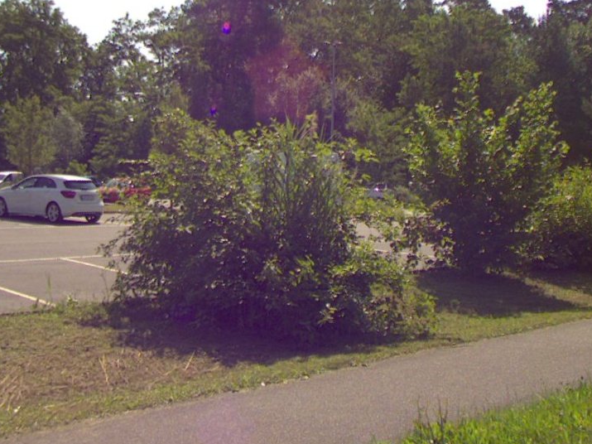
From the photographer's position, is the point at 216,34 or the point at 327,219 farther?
the point at 216,34

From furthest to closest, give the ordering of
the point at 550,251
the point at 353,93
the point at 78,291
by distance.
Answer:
the point at 353,93 → the point at 550,251 → the point at 78,291

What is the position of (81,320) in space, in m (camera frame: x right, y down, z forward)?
(-2.50, 1.12, 9.38)

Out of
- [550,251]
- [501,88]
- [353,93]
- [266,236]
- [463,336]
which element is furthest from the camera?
[353,93]

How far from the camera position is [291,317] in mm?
9774

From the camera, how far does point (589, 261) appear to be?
17920mm

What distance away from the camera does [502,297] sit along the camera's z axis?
45.7 feet

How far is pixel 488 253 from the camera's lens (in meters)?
15.1

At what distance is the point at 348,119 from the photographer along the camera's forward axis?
212 feet

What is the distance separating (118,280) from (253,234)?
1905 mm

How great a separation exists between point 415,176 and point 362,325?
4.99 m

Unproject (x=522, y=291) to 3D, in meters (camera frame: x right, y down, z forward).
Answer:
(3.77, 1.13, 14.55)

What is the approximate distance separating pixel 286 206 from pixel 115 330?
2850 millimetres

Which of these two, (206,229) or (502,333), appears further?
(206,229)

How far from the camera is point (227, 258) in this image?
1013 cm

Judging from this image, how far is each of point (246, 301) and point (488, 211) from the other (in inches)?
253

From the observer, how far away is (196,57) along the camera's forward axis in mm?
74621

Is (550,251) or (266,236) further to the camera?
(550,251)

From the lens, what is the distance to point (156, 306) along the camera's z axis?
10443 millimetres

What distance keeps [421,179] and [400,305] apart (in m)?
4.66

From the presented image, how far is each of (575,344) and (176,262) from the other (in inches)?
186

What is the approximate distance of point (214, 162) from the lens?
11.5 metres

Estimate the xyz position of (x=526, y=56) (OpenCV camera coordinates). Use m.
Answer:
(16.06, -11.30, 60.28)
